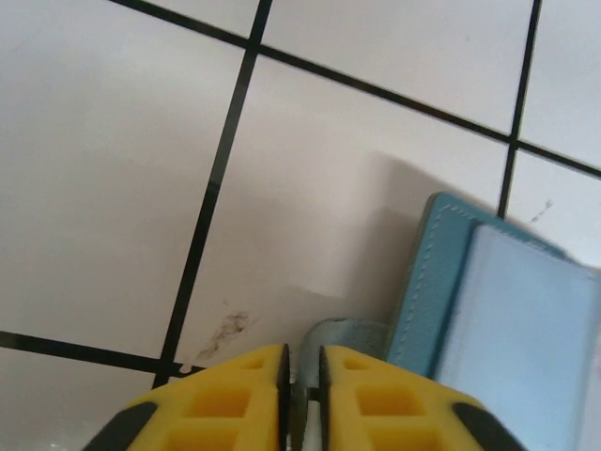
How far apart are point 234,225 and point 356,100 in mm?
58

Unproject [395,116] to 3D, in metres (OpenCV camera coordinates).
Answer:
(0.033, -0.038, 0.127)

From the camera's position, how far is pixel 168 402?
64 millimetres

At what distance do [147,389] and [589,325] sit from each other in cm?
14.3

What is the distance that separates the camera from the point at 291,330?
0.113 m

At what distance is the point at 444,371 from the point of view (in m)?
0.102

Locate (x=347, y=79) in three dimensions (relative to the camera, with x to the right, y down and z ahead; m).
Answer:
(0.016, -0.049, 0.124)

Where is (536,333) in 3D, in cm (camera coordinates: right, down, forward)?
(7.7, 3.4, 11.9)

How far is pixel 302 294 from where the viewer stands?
11.5cm

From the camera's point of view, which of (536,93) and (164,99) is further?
(536,93)

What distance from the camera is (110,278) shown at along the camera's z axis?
102mm

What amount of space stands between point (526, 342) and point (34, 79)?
16.6 centimetres

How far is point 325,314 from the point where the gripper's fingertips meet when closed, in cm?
2.4

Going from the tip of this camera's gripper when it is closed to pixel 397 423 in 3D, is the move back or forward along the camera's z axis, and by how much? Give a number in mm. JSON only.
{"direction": "back", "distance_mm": 36}

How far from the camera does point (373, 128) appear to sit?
124 millimetres

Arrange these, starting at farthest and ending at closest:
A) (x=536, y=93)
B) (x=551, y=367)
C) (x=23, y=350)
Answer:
1. (x=536, y=93)
2. (x=551, y=367)
3. (x=23, y=350)

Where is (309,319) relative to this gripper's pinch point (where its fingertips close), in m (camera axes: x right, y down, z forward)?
(0.002, -0.006, 0.021)

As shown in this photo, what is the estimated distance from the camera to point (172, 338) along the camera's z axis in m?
0.105

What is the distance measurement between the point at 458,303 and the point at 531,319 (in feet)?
0.108

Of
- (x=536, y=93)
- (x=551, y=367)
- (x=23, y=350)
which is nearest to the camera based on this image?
(x=23, y=350)

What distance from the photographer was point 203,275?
4.26 inches

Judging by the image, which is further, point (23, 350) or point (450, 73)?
point (450, 73)

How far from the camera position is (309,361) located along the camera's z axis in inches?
4.36

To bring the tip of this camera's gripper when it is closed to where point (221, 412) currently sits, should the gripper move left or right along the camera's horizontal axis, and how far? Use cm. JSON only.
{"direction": "left", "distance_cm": 1.7}

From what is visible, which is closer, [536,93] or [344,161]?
[344,161]

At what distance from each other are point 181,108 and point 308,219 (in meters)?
0.051

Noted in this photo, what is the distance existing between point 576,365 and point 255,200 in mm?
119
